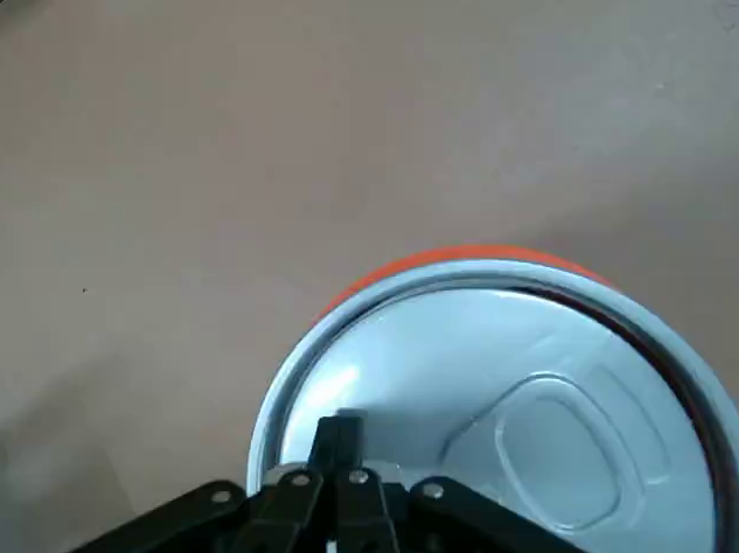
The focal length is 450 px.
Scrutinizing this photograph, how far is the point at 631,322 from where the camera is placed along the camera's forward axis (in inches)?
5.54

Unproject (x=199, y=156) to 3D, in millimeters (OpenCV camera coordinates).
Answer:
(-148, -104, 391)

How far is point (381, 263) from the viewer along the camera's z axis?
0.360 m

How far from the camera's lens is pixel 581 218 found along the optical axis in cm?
33.4

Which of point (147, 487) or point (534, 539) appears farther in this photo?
point (147, 487)

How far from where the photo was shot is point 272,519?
3.47 inches

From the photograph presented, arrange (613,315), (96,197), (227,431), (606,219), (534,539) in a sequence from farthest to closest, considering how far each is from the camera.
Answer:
(96,197), (227,431), (606,219), (613,315), (534,539)

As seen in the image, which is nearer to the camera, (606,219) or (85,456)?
(606,219)

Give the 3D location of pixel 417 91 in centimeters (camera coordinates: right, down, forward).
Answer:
(3.8, -14.7, 35.9)

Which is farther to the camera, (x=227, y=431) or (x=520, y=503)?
(x=227, y=431)

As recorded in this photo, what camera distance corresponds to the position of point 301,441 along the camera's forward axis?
0.538ft

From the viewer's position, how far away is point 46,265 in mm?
416

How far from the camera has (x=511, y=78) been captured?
0.346m

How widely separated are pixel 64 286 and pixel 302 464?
15.45 inches

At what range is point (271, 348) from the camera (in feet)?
1.227

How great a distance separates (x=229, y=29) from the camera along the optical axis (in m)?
0.390

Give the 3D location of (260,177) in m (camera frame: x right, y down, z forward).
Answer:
(-0.091, -0.083, 0.381)

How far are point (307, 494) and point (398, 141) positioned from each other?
0.304m

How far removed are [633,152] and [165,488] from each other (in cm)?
46.4

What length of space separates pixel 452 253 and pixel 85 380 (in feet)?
1.291

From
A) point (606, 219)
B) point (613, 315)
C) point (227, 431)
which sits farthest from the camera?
point (227, 431)

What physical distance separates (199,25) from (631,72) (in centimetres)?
35.6

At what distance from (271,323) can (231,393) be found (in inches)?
2.72
